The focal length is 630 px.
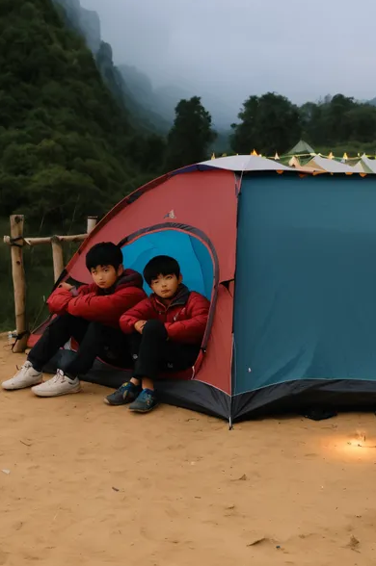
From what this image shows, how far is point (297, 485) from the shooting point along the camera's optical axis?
272 cm

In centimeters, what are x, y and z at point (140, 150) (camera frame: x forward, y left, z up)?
(2482, 188, 524)

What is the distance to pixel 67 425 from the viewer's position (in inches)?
138

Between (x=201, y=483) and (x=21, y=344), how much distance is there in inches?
112

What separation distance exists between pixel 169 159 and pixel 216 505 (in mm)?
21834

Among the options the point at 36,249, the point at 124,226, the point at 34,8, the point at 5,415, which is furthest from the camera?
the point at 34,8

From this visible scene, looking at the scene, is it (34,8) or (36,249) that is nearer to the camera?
(36,249)

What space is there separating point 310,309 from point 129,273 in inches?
47.1

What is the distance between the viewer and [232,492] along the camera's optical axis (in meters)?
2.69

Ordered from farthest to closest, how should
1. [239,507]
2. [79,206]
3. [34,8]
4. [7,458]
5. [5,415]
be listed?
[34,8] → [79,206] → [5,415] → [7,458] → [239,507]

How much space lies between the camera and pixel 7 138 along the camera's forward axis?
66.4 ft

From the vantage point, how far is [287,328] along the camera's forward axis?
3.54 metres

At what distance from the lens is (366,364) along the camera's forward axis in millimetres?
3435

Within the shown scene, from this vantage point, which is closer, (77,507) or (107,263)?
(77,507)

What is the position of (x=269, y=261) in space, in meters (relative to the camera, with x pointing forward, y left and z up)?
(3.61, -0.46, 0.12)

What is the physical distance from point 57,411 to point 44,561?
1581 millimetres

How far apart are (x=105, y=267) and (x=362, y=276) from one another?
1.56m

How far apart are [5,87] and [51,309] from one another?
20.1 metres

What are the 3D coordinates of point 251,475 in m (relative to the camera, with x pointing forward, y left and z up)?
(2.83, -0.28, -0.85)

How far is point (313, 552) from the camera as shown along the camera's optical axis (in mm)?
2207

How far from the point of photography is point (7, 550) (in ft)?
7.46

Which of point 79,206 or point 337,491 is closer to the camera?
point 337,491

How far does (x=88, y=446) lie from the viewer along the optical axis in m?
3.22
